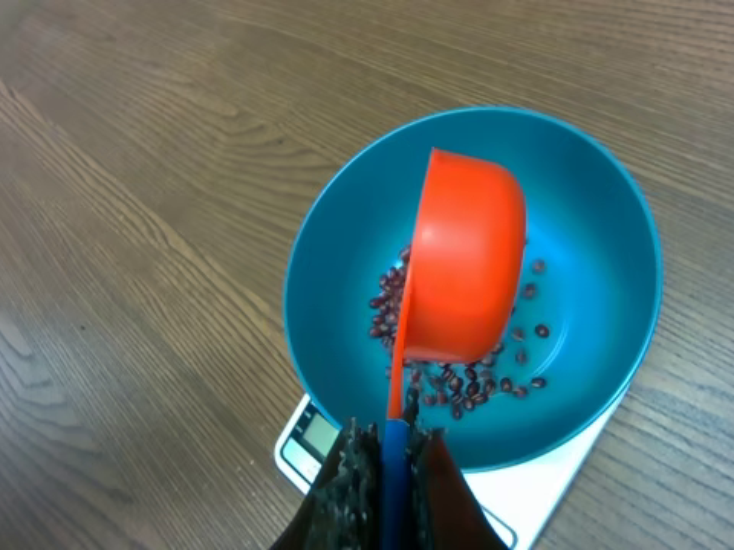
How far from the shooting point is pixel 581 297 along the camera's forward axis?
0.806ft

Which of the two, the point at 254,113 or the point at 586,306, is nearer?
the point at 586,306

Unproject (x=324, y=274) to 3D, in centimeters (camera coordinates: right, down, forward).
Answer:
(-2.2, 0.0, 26.7)

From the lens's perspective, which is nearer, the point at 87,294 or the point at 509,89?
the point at 509,89

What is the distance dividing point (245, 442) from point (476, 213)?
10.80 inches

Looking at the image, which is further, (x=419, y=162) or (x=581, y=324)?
(x=419, y=162)

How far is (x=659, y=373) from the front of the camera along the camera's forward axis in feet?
0.836

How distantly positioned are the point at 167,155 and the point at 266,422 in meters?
0.285

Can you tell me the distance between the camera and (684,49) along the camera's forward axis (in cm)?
31.4

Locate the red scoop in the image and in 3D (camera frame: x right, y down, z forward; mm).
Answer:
(464,275), at (25, 0, 126)

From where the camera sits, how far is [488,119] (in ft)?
0.777

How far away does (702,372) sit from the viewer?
246 mm

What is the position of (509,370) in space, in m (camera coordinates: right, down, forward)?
(0.075, 0.050, 0.253)

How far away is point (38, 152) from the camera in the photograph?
1.896 feet

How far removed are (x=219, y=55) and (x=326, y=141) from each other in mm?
190

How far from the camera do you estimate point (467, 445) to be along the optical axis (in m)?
0.222

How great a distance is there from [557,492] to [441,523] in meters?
0.212

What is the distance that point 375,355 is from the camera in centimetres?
27.6
